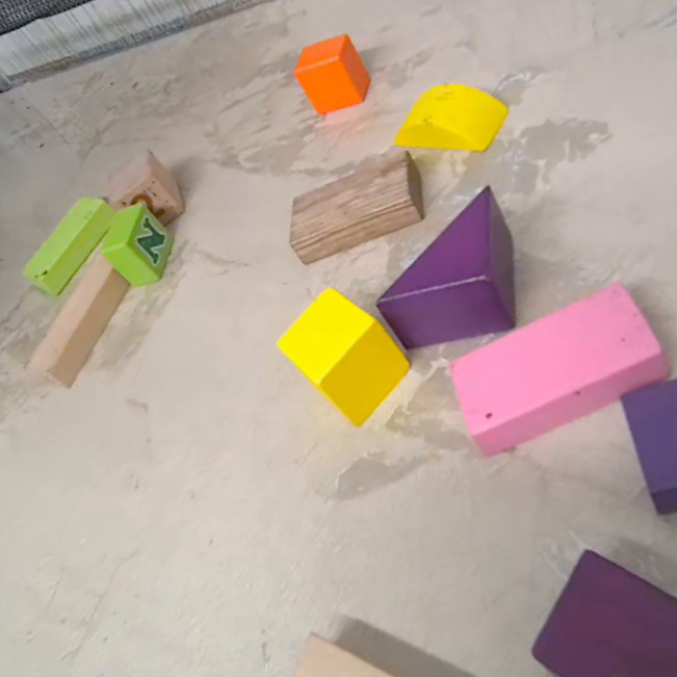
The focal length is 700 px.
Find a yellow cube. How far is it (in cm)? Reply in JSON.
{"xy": [341, 356], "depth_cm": 24.0}
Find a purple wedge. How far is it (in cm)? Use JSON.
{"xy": [459, 278], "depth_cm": 23.5}
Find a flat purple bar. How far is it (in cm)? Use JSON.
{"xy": [623, 641], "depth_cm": 16.5}
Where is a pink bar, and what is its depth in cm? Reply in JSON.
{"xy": [556, 365], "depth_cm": 21.6}
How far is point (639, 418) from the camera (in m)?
0.19
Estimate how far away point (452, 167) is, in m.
0.32
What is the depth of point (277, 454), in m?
0.27
